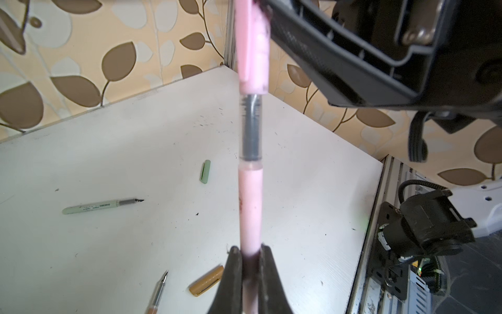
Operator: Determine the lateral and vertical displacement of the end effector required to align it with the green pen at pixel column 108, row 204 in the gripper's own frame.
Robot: Left: 0.262 m and down: 0.131 m.
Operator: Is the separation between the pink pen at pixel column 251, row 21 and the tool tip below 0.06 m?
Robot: No.
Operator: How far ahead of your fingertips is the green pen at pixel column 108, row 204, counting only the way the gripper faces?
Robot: 0.188 m.
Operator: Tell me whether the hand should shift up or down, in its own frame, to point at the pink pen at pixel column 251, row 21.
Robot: Up.
